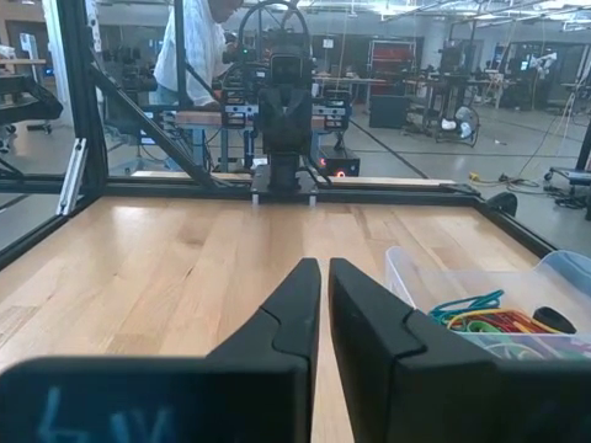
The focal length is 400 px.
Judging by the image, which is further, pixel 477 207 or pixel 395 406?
pixel 477 207

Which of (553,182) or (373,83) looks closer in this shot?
(553,182)

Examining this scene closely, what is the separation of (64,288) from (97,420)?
47.8 centimetres

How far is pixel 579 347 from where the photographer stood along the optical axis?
274 mm

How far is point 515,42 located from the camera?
165.60 inches

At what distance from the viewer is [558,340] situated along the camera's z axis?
0.892 ft

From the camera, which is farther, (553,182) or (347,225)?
(553,182)

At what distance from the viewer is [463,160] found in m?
3.885

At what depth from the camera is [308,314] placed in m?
0.074

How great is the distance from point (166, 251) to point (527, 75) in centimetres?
482.3

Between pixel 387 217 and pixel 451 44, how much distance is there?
4300 mm

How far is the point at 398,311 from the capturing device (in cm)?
7.6

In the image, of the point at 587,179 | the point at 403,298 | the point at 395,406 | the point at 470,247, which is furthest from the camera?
the point at 587,179

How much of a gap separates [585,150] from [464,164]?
103.5 cm

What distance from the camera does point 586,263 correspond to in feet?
1.239

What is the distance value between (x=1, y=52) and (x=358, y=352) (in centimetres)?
481.7

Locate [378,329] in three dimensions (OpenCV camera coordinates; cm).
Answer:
(1.4, 1.9, 7.0)

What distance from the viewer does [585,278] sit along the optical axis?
0.380 metres

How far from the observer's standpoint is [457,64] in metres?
4.332

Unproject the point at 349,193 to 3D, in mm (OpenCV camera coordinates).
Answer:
(102, -53, 777)

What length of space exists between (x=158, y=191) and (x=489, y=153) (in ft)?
13.460

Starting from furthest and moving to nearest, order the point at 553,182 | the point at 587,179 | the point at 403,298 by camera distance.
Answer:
the point at 553,182
the point at 587,179
the point at 403,298

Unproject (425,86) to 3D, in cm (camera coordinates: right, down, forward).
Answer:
(140.7, -146.7, 439.0)
